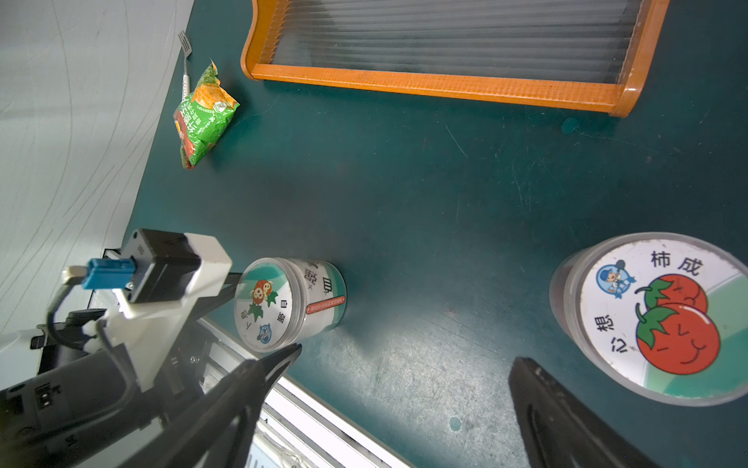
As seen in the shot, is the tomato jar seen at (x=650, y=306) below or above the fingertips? above
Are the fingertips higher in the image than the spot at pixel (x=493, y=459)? yes
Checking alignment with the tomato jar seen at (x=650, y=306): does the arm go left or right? right
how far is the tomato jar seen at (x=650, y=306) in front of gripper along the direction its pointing 0.050 meters
